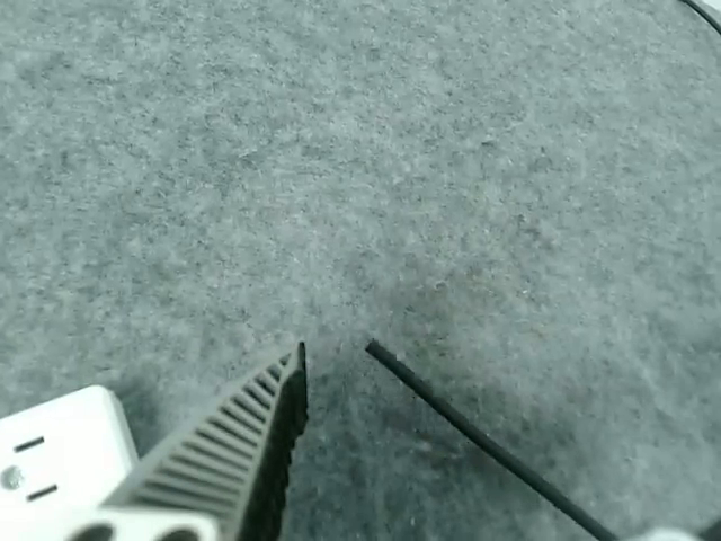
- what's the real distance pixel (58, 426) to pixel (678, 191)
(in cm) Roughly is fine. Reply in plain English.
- From pixel (58, 426) to pixel (678, 191) it is 29 centimeters.
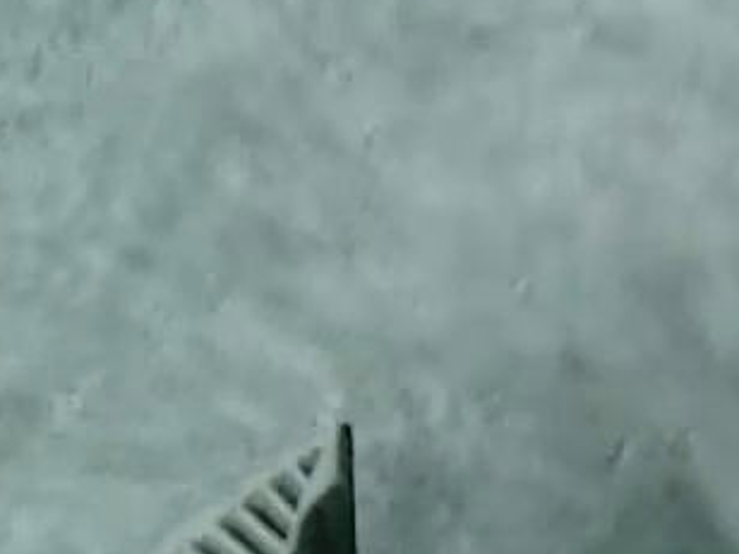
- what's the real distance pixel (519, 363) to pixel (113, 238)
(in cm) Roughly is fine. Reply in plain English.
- From pixel (519, 363) to pixel (113, 238) it is 7 centimeters.
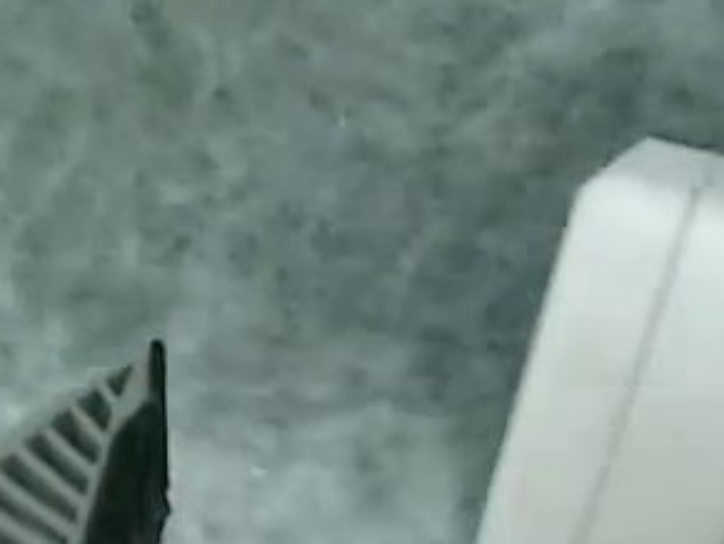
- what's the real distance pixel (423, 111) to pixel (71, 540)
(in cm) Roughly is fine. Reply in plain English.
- From pixel (423, 111) to pixel (71, 540) it is 6 centimeters.
